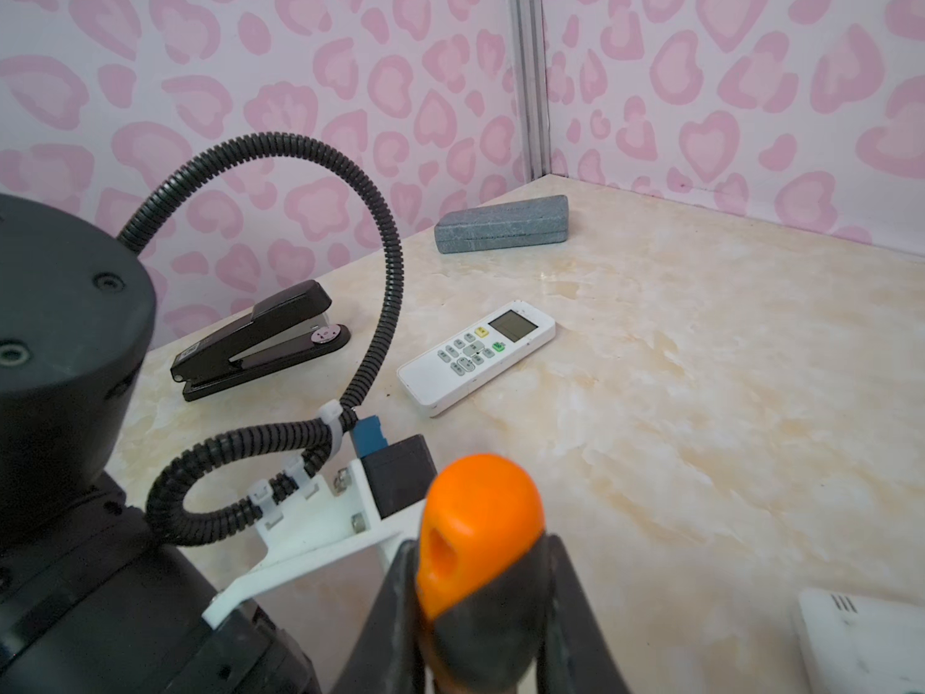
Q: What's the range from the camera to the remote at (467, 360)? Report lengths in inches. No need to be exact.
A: 13 inches.
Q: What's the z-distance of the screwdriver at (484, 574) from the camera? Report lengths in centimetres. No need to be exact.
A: 7 centimetres.
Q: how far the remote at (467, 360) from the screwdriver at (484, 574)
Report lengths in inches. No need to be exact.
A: 10 inches.
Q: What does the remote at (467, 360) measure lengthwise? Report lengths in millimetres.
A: 129 millimetres.
